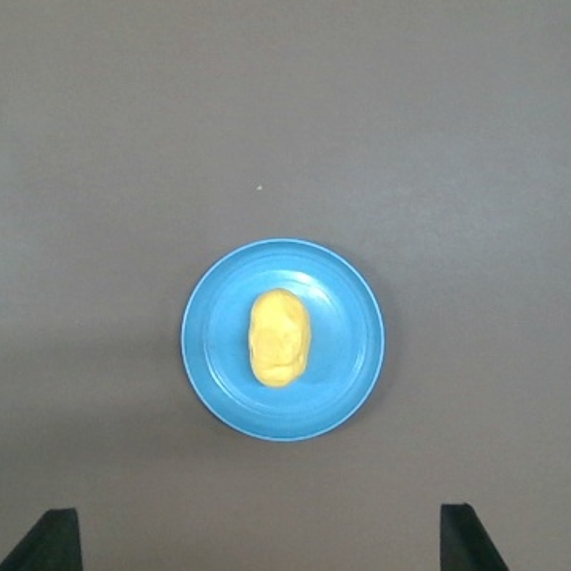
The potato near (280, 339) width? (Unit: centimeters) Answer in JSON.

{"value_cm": 5.7}

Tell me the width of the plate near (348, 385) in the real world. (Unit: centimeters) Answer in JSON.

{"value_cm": 19.9}

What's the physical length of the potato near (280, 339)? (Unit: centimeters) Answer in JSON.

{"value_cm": 9.3}

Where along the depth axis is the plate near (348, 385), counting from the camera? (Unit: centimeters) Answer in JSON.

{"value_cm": 60.4}

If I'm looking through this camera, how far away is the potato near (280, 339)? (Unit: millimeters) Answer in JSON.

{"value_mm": 557}

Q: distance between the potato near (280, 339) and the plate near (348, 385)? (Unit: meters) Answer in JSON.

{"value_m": 0.094}

